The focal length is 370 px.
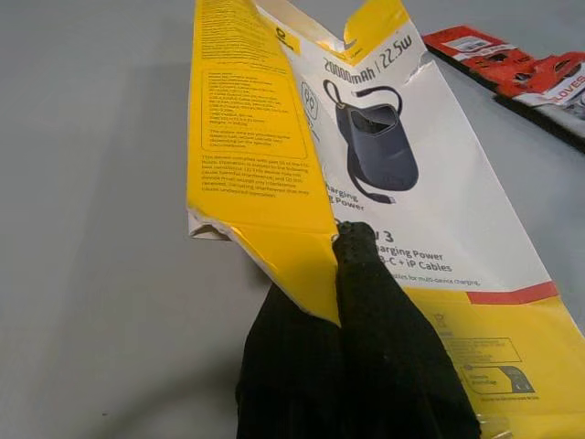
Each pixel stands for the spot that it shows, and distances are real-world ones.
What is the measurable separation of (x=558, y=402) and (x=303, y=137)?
0.097m

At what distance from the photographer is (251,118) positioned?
107 mm

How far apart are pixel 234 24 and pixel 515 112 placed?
0.170 meters

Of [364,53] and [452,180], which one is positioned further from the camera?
[364,53]

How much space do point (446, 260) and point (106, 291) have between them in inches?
4.85

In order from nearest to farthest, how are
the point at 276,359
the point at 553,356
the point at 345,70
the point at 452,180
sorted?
the point at 276,359
the point at 553,356
the point at 452,180
the point at 345,70

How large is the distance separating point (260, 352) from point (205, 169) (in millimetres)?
46

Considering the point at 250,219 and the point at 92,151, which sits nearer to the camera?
the point at 250,219

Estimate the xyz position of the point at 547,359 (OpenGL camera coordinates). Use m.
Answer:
(0.072, -0.040, -0.104)

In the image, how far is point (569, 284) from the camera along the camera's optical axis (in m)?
0.138

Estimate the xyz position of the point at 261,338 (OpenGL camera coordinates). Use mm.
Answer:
(-6, -21, -66)

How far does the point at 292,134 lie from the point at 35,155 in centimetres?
14.1

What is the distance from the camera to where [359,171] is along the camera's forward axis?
0.487 feet

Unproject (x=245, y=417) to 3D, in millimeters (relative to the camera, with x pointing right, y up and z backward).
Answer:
(-8, -32, -59)

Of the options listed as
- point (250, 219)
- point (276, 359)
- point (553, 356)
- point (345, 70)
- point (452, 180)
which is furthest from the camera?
point (345, 70)

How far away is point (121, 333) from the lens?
0.127m

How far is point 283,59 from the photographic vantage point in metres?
0.137

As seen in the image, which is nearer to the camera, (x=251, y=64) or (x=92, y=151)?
(x=251, y=64)

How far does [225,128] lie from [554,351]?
0.113m

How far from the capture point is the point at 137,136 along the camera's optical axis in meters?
0.188

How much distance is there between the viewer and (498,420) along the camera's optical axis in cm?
8.8

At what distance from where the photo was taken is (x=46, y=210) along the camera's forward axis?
158mm

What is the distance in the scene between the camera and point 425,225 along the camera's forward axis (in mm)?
139
